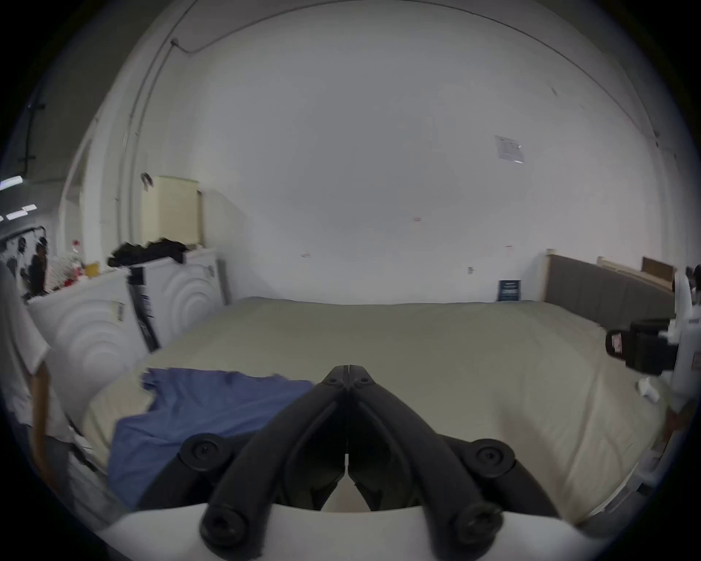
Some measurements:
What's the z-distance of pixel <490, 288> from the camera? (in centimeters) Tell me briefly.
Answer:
About 111.2 cm.
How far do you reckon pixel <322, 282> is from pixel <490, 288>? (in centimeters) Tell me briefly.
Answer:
I get 105.1 cm.
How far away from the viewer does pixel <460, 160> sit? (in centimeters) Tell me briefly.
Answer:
96.3 cm.
